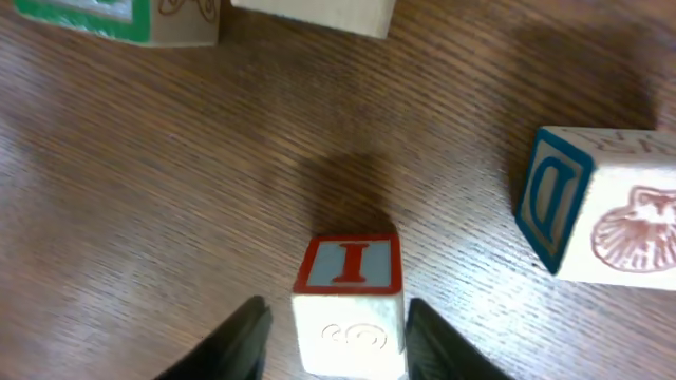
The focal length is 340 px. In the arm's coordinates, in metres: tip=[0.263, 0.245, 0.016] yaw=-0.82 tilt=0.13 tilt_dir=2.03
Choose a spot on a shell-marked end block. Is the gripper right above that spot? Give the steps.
Shell-marked end block: pixel (349, 291)
Where the gripper would land: (334, 314)
Gap right in the picture ≈ 0.004 m
Gap up in the picture ≈ 0.010 m
Picture right, in the arm's axes = (cos(yaw), sin(yaw)) = (cos(-0.82), sin(-0.82)) = (0.682, -0.731)
Picture up, in the arm's axes = (-sin(yaw), cos(yaw)) = (0.731, 0.682)
Move = gap right × picture right + gap up × picture up = 0.004 × (0.682, -0.731) + 0.010 × (0.731, 0.682) = (0.010, 0.004) m
Goal = tip + move = (0.263, 0.245) + (0.010, 0.004) = (0.273, 0.249) m
Length of the move = √(0.010² + 0.004²) = 0.011 m
Lined up (within 0.02 m)? 0.011 < 0.02, so yes
